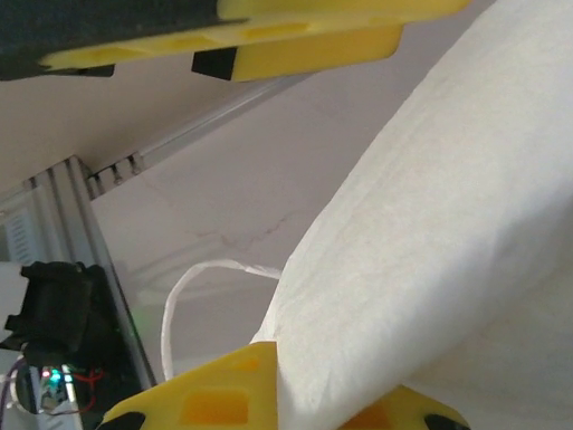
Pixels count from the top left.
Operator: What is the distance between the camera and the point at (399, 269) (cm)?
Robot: 6.1 cm
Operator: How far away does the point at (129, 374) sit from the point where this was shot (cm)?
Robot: 48.2 cm
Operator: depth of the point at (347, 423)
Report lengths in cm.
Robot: 6.6 cm
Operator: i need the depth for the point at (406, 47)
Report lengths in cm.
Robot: 66.5 cm
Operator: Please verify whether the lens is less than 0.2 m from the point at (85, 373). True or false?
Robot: False
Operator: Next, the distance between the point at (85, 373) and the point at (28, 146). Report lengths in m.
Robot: 0.352 m
